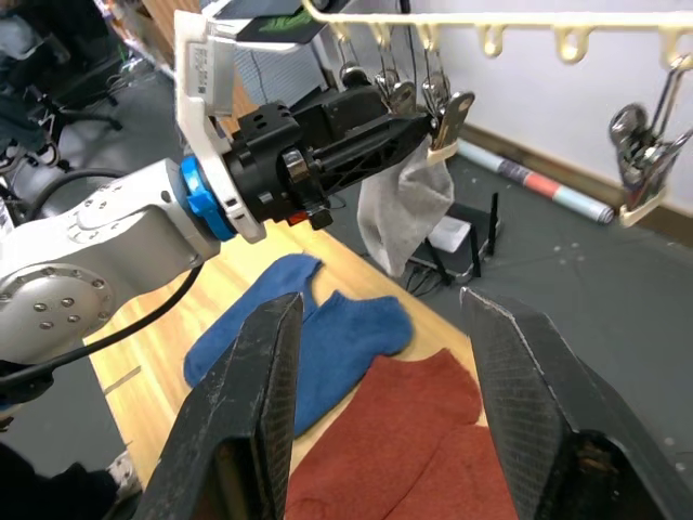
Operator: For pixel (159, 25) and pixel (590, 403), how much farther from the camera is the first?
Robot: Roughly 37.0 centimeters.
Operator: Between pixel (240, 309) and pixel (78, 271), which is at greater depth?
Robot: Pixel (240, 309) is more distant.
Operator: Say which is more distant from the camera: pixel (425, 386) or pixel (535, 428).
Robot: My answer is pixel (425, 386).
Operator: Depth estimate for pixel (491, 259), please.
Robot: 116.8 centimeters from the camera.
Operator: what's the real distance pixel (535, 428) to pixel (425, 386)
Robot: Roughly 29.3 centimeters in a straight line.
